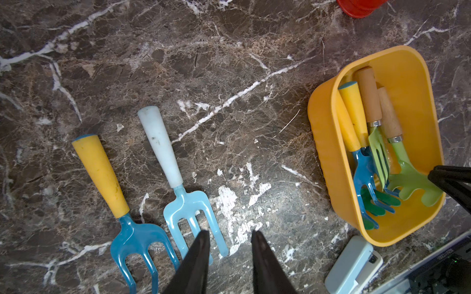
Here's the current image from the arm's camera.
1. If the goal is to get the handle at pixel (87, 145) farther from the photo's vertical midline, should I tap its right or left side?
right
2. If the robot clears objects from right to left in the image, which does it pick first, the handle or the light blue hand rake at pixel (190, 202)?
the light blue hand rake
